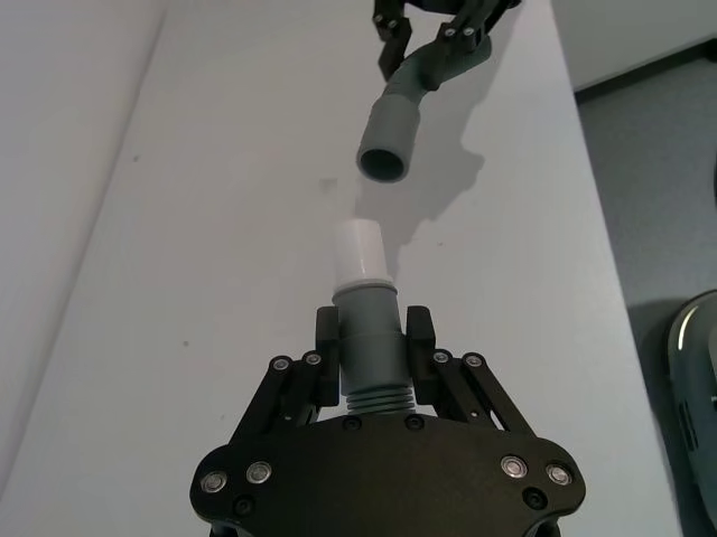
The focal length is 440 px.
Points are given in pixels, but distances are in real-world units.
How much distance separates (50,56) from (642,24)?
987mm

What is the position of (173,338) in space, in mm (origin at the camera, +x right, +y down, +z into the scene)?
(-171, 63, 407)

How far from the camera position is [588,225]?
0.317 m

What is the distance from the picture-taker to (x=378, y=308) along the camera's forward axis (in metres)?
0.170

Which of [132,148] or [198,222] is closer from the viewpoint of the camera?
[198,222]

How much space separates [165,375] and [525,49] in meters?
0.453

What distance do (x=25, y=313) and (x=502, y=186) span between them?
478 millimetres

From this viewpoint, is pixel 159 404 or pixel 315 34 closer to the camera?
pixel 159 404

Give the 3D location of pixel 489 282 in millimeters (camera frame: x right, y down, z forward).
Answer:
(98, 9, 328)

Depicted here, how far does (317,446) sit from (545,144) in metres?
0.332

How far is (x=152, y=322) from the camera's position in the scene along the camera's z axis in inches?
16.72

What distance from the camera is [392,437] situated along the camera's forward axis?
0.117 m

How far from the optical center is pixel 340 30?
591 mm

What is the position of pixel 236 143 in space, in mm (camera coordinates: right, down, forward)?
(-149, -157, 546)

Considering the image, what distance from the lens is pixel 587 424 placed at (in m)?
0.265

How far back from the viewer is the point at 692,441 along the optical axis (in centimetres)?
70.4

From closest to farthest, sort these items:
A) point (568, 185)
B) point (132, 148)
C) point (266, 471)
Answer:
point (266, 471)
point (568, 185)
point (132, 148)

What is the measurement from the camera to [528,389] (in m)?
0.286

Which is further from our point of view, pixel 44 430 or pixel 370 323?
pixel 44 430

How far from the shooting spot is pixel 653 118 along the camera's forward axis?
3.258 ft

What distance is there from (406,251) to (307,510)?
277 millimetres

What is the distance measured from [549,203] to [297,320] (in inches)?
8.78

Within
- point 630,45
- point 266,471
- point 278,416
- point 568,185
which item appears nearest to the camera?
point 266,471
